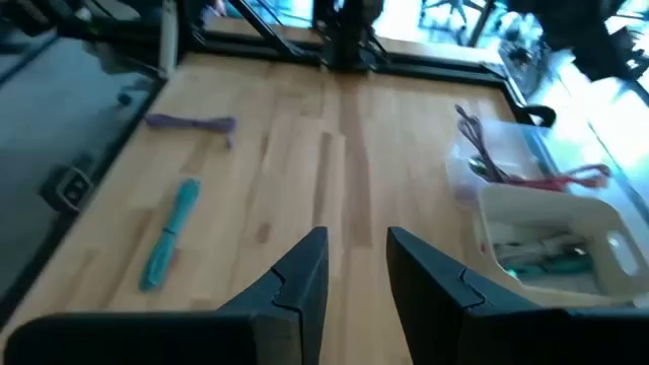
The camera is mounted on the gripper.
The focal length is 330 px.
sensor-to-spot at pixel column 343, row 37 distance - 70.4 centimetres
sensor-to-spot at pixel column 453, row 290 distance - 6.4 centimetres
sensor-to-spot at pixel column 279, row 54 distance - 74.2 centimetres
sensor-to-spot at pixel column 524, row 228 distance - 49.8 centimetres
sensor-to-spot at pixel column 317, row 290 distance - 7.8 centimetres
sensor-to-spot at pixel column 207, row 228 distance - 45.6 centimetres
distance from the spot at pixel column 453, row 290 to the spot at pixel column 317, row 290 - 3.1 centimetres
